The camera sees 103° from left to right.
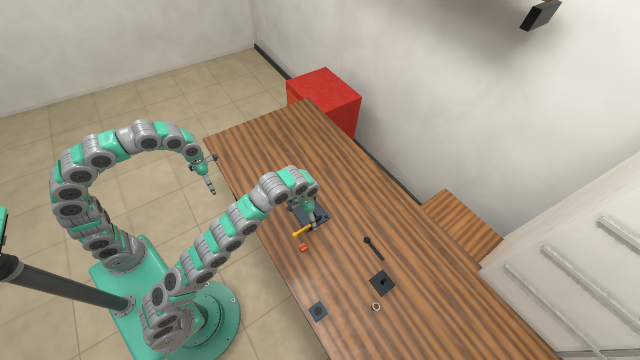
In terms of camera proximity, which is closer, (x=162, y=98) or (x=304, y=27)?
(x=304, y=27)

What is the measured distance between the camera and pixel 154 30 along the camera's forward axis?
10.429 feet

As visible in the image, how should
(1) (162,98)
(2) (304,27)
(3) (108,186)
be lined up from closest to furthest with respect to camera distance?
(3) (108,186) < (2) (304,27) < (1) (162,98)

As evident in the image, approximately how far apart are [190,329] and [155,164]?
210.3cm

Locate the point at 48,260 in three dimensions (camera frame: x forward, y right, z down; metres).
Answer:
(2.023, -2.168, 0.643)

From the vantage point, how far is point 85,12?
8.955 ft

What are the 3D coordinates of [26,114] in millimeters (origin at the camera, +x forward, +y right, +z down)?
(2972, -3443, -768)

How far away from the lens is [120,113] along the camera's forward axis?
9.987 feet

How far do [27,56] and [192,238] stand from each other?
9.123 ft

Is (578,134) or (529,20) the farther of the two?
(578,134)

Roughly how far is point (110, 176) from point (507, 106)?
132.06 inches

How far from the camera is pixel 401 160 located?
244.7 cm

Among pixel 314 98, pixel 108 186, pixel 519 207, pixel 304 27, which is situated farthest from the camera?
pixel 304 27

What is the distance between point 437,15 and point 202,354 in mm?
2636

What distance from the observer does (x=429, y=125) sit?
6.516 ft

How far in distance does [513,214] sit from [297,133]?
1.58 m

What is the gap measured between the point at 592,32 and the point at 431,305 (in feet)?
4.46

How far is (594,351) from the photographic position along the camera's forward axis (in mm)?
916

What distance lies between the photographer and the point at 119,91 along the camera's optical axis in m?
3.28

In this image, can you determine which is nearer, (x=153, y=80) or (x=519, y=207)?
(x=519, y=207)

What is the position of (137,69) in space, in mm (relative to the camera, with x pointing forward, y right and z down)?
(3361, -2421, -1466)

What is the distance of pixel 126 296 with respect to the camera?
43.70 inches

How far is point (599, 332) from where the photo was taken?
88.2 cm
